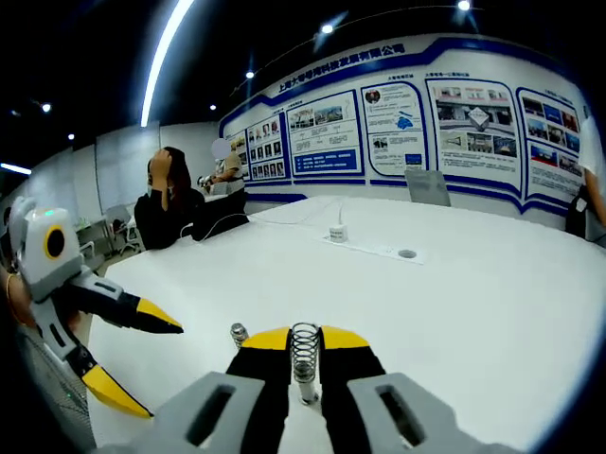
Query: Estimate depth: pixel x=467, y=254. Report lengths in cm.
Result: 33 centimetres
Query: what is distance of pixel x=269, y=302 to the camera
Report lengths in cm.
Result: 28 centimetres
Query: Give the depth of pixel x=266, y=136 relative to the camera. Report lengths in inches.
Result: 120 inches
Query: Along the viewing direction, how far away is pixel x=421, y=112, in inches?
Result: 57 inches
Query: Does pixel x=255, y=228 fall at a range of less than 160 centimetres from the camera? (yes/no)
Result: yes
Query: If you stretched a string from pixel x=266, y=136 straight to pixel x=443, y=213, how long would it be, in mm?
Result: 3103 millimetres
